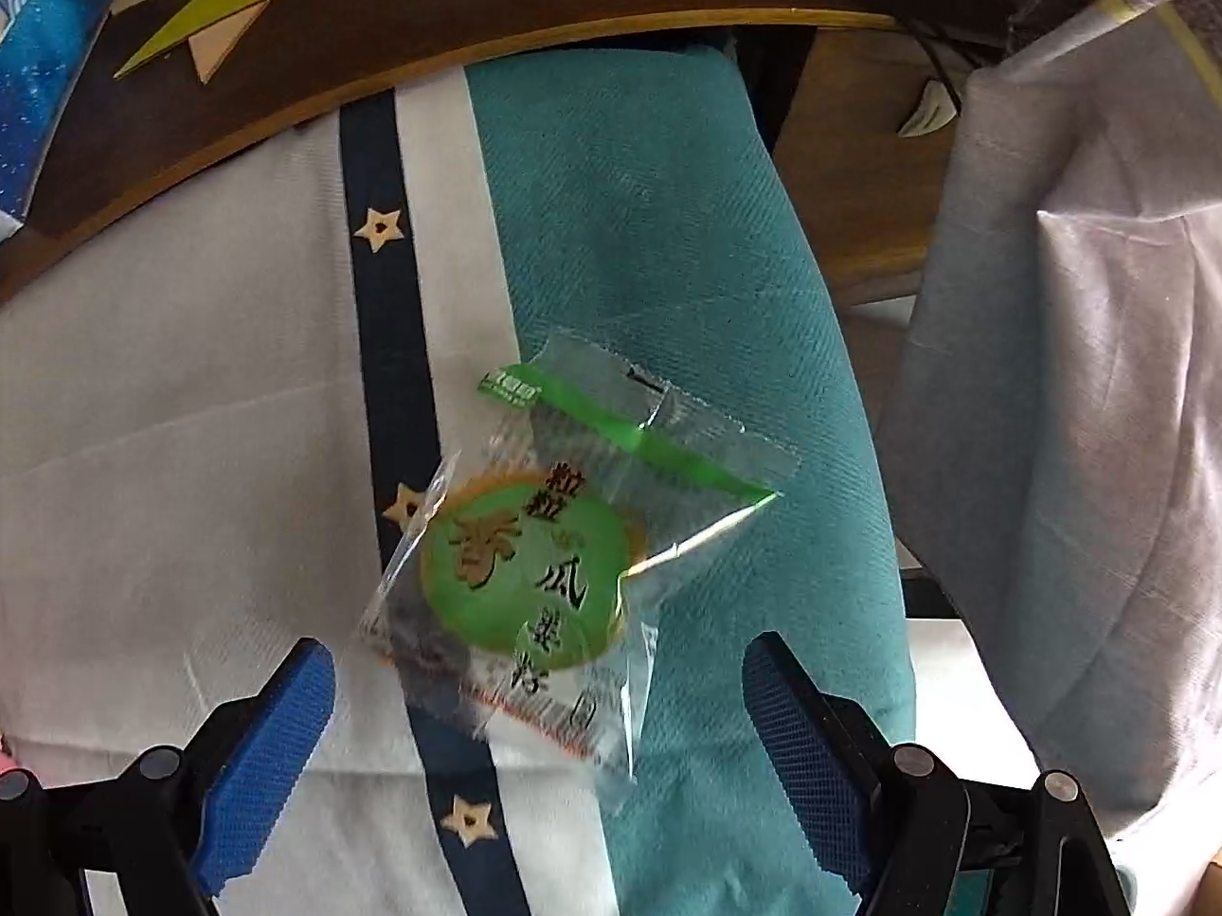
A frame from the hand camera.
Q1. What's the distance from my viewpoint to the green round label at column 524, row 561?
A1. 123 millimeters

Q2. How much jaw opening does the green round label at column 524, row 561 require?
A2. 48 millimeters

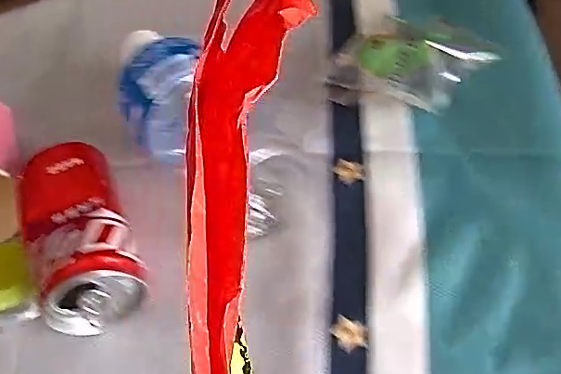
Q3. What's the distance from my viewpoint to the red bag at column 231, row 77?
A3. 122 millimeters

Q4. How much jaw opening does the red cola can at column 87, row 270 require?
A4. 54 millimeters

